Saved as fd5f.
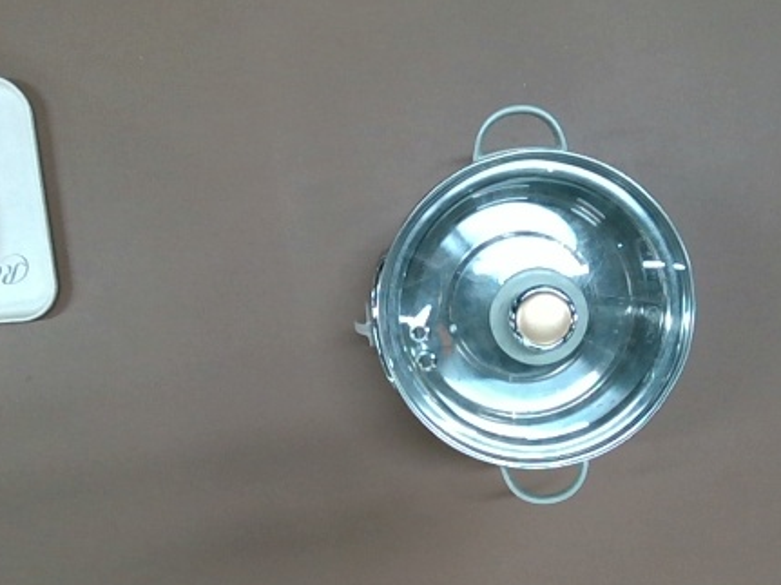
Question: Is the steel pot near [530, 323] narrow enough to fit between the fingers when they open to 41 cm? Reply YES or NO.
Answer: YES

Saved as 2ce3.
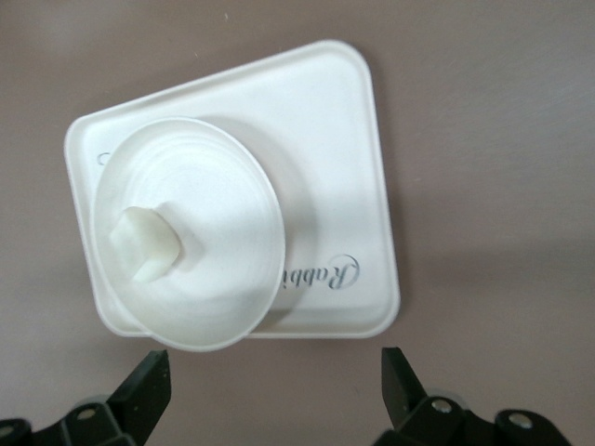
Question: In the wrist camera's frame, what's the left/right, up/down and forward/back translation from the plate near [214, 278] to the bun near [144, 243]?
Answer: 4.9 cm to the left, then 3.3 cm up, then 3.4 cm back

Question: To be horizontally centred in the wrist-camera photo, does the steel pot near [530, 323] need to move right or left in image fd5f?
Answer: Left

